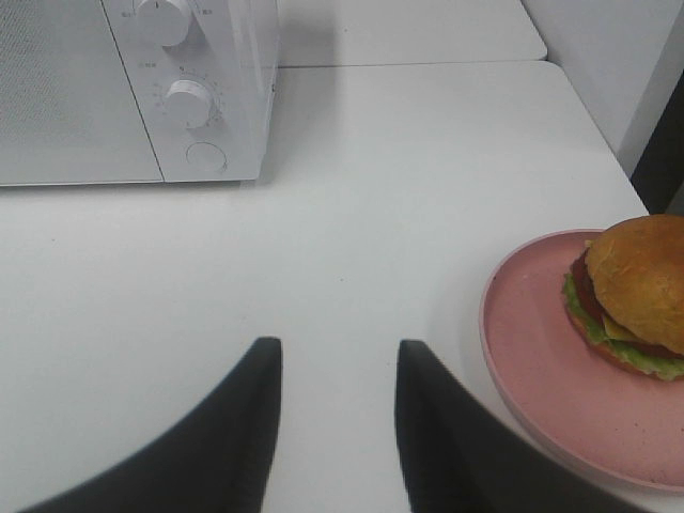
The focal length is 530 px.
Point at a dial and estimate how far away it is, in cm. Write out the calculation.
Position in the image: (165, 20)
Edges: (138, 22), (189, 22)
Span in the image = 189 - 138 = 51 px
Real span ~ 3.4 cm
Depth = focal length * real span / span in the image = 530 * 3.4 / 51 = 35.3 cm
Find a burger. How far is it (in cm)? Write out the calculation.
Position in the image: (623, 288)
Edges: (623, 222), (623, 368)
Span in the image = 368 - 222 = 146 px
Real span ~ 9.4 cm
Depth = focal length * real span / span in the image = 530 * 9.4 / 146 = 34.1 cm
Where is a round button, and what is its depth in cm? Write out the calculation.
Position in the image: (205, 157)
Edges: (186, 157), (224, 157)
Span in the image = 224 - 186 = 38 px
Real span ~ 3.1 cm
Depth = focal length * real span / span in the image = 530 * 3.1 / 38 = 43.2 cm
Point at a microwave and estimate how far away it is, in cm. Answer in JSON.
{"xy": [124, 91], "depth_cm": 40.2}
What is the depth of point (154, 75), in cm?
38.7
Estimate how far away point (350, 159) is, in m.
0.507
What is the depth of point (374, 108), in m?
0.564
